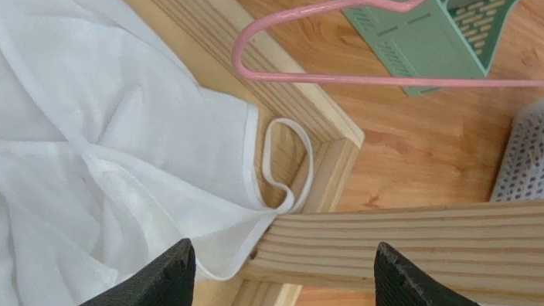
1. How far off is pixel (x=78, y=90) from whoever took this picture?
30.9 centimeters
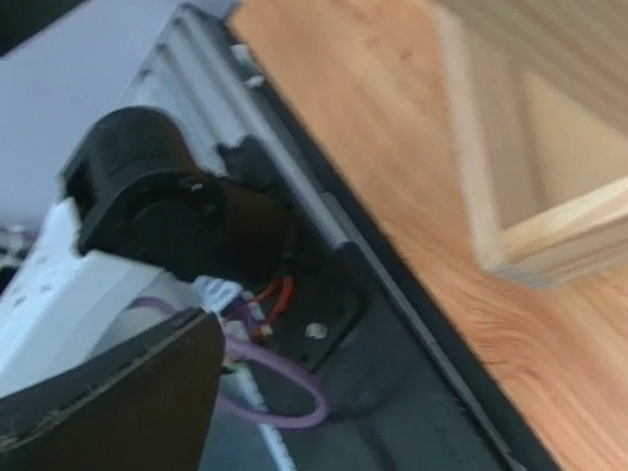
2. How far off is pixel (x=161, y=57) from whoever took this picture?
76.1 centimeters
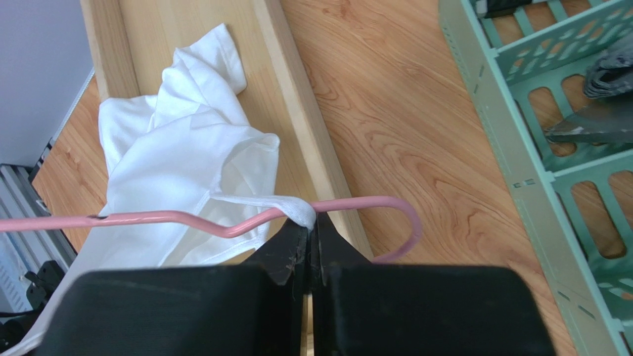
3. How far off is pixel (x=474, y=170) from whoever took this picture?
27.1 centimeters
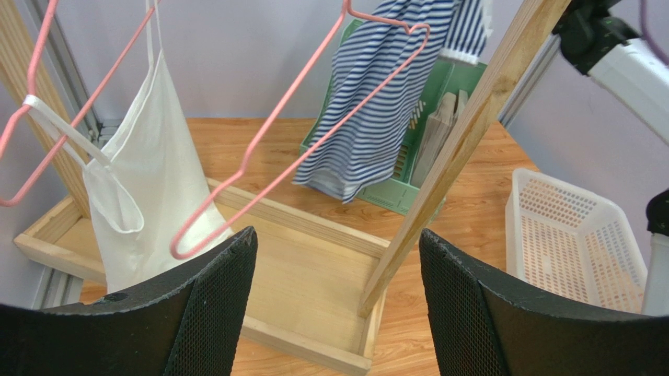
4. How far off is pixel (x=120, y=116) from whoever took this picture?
80.5 centimeters
